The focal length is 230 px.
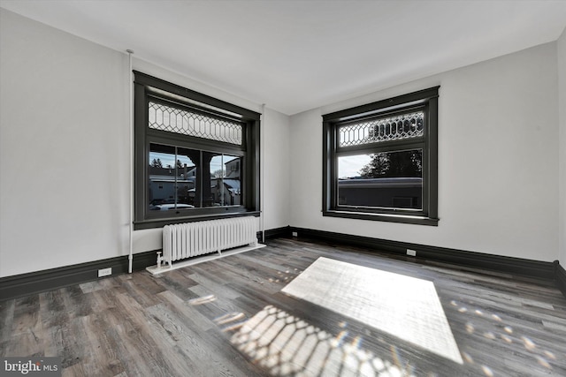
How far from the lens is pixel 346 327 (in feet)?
6.06

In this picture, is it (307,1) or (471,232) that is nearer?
(307,1)

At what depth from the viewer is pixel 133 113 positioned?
10.1ft

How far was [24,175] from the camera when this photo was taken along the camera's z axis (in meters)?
2.35

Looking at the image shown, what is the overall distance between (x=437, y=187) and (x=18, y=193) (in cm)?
517

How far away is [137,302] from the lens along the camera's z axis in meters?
2.24

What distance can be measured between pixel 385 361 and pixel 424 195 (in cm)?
300

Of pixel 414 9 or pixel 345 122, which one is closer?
pixel 414 9

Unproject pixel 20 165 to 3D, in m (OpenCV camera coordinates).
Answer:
(-2.65, -0.23, 2.33)

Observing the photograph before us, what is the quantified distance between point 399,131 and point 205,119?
11.2 ft

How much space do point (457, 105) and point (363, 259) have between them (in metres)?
2.67

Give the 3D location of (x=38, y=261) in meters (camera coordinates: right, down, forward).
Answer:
(-2.58, 0.77, 2.43)

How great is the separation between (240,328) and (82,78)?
3274mm

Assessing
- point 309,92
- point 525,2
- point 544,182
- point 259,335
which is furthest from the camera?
point 309,92

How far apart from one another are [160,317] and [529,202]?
4.32 meters

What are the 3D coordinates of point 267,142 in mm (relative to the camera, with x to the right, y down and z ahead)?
(-333, -990, 4949)

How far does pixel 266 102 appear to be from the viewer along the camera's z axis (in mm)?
4746

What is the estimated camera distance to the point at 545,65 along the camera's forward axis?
278cm

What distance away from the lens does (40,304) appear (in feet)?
7.20

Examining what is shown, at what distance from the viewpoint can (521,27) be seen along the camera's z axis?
2.51 m

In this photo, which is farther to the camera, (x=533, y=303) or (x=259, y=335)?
(x=533, y=303)

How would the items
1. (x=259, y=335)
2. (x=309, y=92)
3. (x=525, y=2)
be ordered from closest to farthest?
(x=259, y=335) → (x=525, y=2) → (x=309, y=92)

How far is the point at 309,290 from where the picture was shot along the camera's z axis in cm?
254
